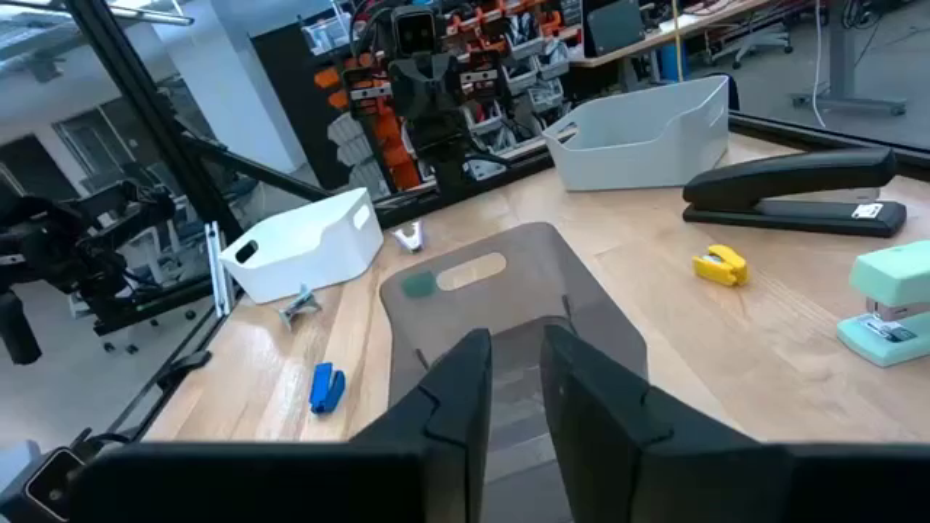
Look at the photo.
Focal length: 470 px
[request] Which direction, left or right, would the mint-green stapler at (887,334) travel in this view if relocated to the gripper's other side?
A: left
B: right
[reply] A
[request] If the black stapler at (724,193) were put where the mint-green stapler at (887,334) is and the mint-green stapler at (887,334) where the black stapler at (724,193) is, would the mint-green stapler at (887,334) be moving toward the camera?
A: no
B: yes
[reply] A
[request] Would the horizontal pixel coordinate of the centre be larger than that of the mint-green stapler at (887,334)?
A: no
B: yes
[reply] A
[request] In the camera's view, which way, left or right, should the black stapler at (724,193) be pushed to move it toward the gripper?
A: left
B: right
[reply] A
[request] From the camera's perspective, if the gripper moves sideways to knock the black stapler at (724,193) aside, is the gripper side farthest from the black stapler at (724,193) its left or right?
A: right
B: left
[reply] B
